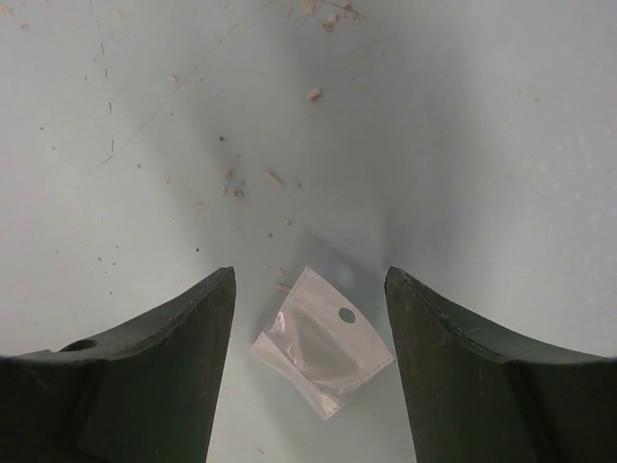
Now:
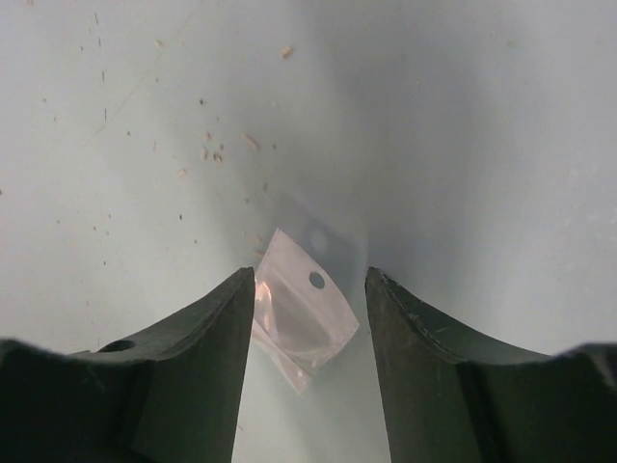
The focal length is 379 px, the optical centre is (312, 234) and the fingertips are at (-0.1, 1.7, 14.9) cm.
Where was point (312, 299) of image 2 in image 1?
[341, 332]
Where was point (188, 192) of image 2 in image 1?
[205, 226]
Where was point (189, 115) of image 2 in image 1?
[207, 150]
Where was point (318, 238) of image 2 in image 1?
[344, 272]
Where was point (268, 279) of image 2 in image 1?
[294, 312]
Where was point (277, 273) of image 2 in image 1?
[303, 307]
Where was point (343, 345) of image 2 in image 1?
[373, 374]
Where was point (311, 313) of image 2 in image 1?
[340, 344]
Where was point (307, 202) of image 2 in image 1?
[332, 237]
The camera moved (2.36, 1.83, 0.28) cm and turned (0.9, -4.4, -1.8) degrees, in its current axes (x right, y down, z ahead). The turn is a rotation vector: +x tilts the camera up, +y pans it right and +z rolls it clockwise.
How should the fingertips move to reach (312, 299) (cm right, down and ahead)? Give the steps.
Same point in image 1: (341, 332)
Lens distortion: small
Corrected for the turn = (341, 332) rotated by (-0.9, 4.4, 1.8) degrees = (367, 341)
Disparity in x = 367 - 312 = 55 px
Pixels from centre = 367 - 312 = 55 px
Depth = (focal length * move right - pixels from centre * move ahead) / disparity = (379 * 2.36 - 55 * 0.28) / 55 = (894.44 - 15.4) / 55 = 879.04 / 55 = 16.0 cm
Right of the camera = (x - centre x) * depth / focal length = (312 - 312) * 16.0 / 379 = 0.0 cm
Down from the camera = (y - centre y) * depth / focal length = (299 - 234) * 16.0 / 379 = 2.7 cm
From the fingertips = (right, down, depth) - fingertips = (0.0, 2.7, 16.0) - (-0.1, 1.7, 14.9) = (0.1, 1.0, 1.1) cm
Between the fingers? maybe
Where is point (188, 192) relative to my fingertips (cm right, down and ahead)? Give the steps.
Same point in image 1: (205, 226)
Lens distortion: small
Corrected for the turn = (205, 226) rotated by (-0.9, 4.4, 1.8) degrees = (236, 229)
Disparity in x = 236 - 188 = 48 px
Pixels from centre = 236 - 312 = -76 px
Depth = (focal length * move right - pixels from centre * move ahead) / disparity = (379 * 2.36 - (-76) * 0.28) / 48 = (894.44 - (-21.28)) / 48 = 915.72 / 48 = 19.1 cm
Right of the camera = (x - centre x) * depth / focal length = (188 - 312) * 19.1 / 379 = -6.2 cm
Down from the camera = (y - centre y) * depth / focal length = (192 - 234) * 19.1 / 379 = -2.1 cm
From the fingertips = (right, down, depth) - fingertips = (-6.2, -2.1, 19.1) - (-0.1, 1.7, 14.9) = (-6.1, -3.8, 4.2) cm
Between the fingers? no
